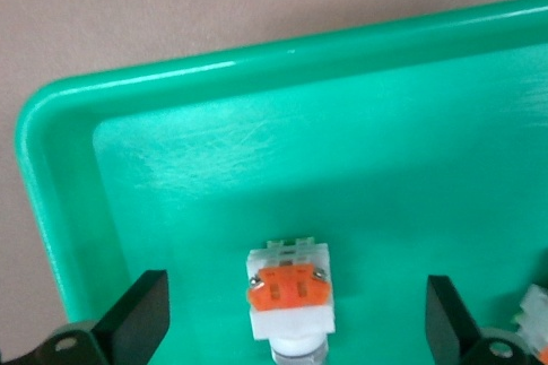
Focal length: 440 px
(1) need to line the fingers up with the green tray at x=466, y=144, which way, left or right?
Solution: Right.
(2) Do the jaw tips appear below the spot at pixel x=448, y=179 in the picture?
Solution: Yes.
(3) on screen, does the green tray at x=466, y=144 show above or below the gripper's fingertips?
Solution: Above.
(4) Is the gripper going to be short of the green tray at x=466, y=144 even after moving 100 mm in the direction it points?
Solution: No.
